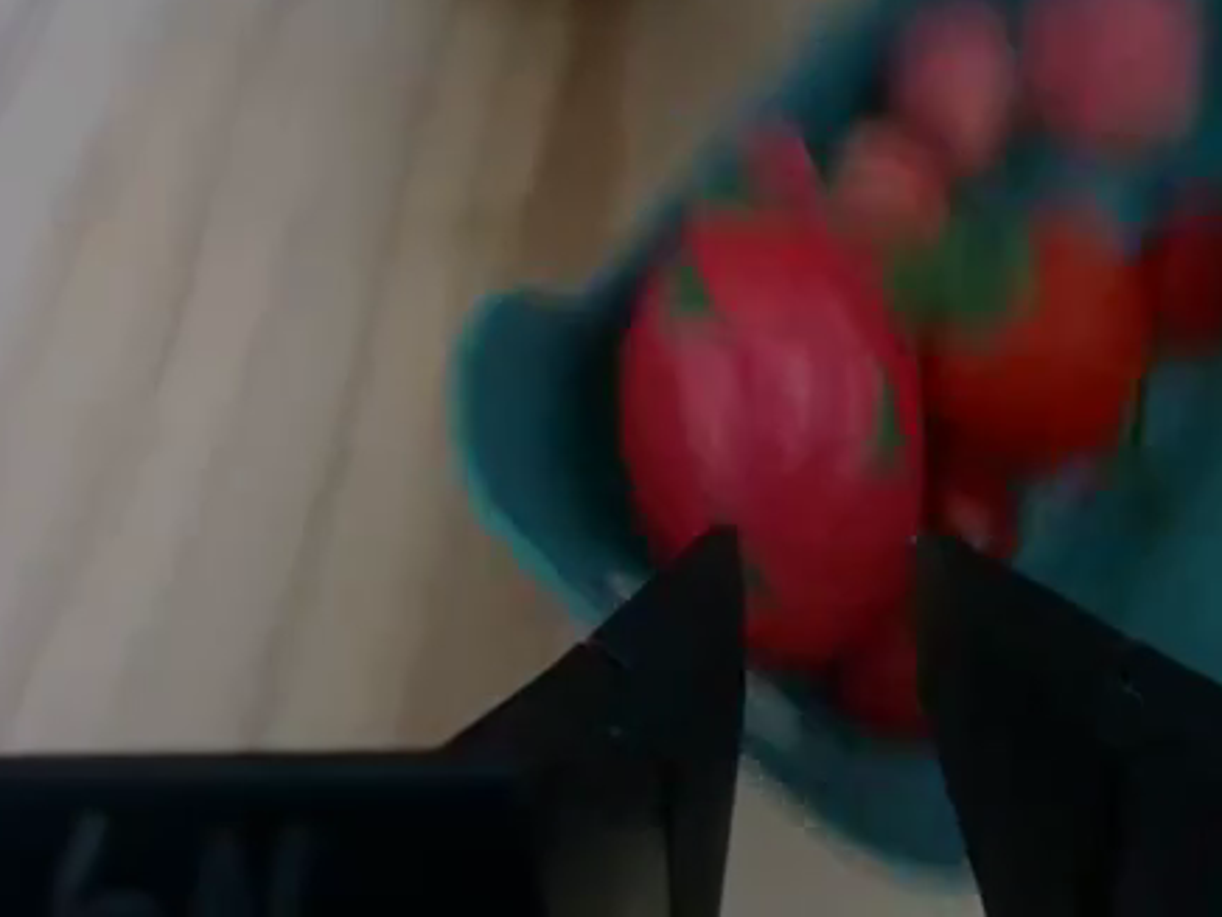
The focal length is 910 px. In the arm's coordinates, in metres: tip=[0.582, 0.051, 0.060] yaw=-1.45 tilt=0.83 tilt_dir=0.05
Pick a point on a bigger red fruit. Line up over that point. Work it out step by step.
Bigger red fruit: pixel (772, 416)
Spot straight below the gripper: (813, 606)
Gap right in the picture: about -0.006 m
Gap up in the picture: about 0.023 m
Picture right, in the arm's axes = (cos(yaw), sin(yaw)) = (cos(-1.45), sin(-1.45)) = (0.121, -0.993)
Picture up, in the arm's axes = (-sin(yaw), cos(yaw)) = (0.993, 0.121)
Move = gap right * picture right + gap up * picture up = -0.006 * (0.121, -0.993) + 0.023 * (0.993, 0.121) = (0.022, 0.009) m
Goal = tip + move = (0.582, 0.051) + (0.022, 0.009) = (0.604, 0.060) m
Distance to move = sqrt(0.022^2 + 0.009^2) = 0.024 m
Lined up to begin with (within 0.02 m)? 0.024 >= 0.02, so no
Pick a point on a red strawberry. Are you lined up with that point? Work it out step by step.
Red strawberry: pixel (951, 91)
Spot straight below the gripper: (813, 606)
Gap right in the picture: about 0.027 m
Gap up in the picture: about 0.092 m
Picture right, in the arm's axes = (cos(yaw), sin(yaw)) = (cos(-1.45), sin(-1.45)) = (0.121, -0.993)
Picture up, in the arm's axes = (-sin(yaw), cos(yaw)) = (0.993, 0.121)
Move = gap right * picture right + gap up * picture up = 0.027 * (0.121, -0.993) + 0.092 * (0.993, 0.121) = (0.095, -0.016) m
Goal = tip + move = (0.582, 0.051) + (0.095, -0.016) = (0.677, 0.035) m
Distance to move = sqrt(0.095^2 + (-0.016)^2) = 0.096 m
Lined up (within 0.02 m)? 0.096 >= 0.02, so no
